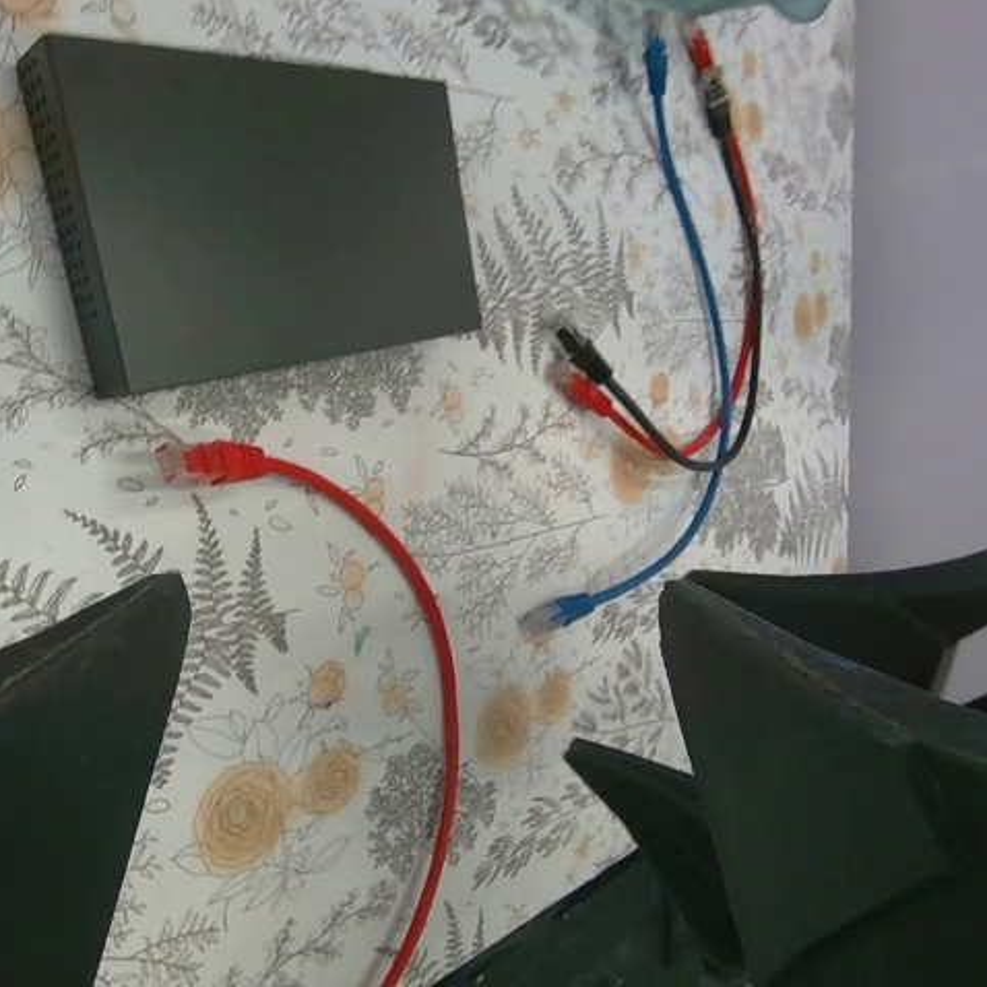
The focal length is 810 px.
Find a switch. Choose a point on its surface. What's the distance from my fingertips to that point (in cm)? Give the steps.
Where the fingertips would meet: pixel (420, 597), depth ≈ 14.9 cm
Switch: pixel (269, 203), depth ≈ 26.4 cm
Ahead = object depth - fingertip depth = 26.4 - 14.9 = 11.5 cm
Right of the fingertips ≈ -5.0 cm
Down from the fingertips ≈ -11.5 cm
Total distance = √(ahead² + right² + down²) = √(11.5² + (-5.0)² + (-11.5)²) = 17.0 cm
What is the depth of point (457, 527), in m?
0.371
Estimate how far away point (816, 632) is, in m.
0.292
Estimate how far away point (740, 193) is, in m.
0.553
